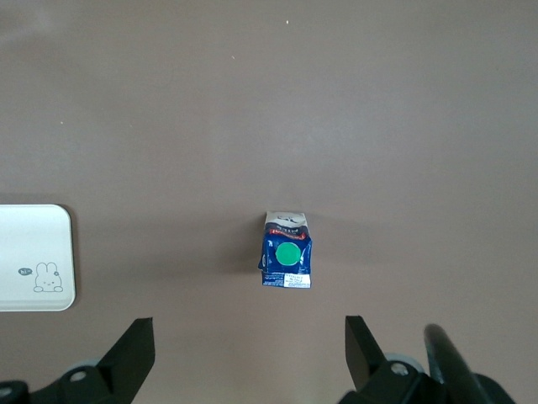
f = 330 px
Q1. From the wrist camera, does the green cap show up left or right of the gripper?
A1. right

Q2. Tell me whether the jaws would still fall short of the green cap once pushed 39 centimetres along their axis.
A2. no

